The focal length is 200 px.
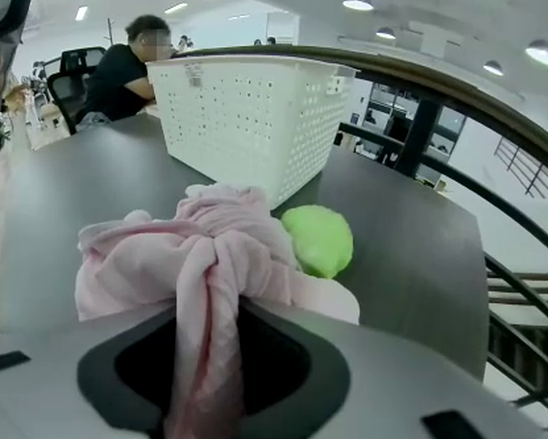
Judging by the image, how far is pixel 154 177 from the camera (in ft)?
1.11

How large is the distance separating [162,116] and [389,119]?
7.46 m

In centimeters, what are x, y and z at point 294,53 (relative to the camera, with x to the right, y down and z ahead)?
(10.0, -55.2, 55.5)

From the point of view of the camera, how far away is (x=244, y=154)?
0.892ft

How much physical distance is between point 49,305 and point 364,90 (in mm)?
8031

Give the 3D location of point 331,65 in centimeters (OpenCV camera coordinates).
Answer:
(7.7, -17.7, 20.0)

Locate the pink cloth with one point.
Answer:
(204,306)

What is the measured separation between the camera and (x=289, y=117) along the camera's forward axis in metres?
0.21

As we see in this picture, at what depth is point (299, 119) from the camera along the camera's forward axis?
0.22m

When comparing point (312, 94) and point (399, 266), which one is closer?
point (312, 94)

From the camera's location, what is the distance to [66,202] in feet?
0.79

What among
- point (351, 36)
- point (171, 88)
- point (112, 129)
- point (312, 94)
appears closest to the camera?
point (312, 94)

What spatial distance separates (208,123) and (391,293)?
1.143ft

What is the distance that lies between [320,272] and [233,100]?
229 millimetres

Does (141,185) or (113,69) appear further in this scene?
(113,69)

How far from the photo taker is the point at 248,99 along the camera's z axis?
0.21 meters

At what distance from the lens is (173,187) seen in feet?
1.05

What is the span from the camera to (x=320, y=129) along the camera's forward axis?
29.6 centimetres
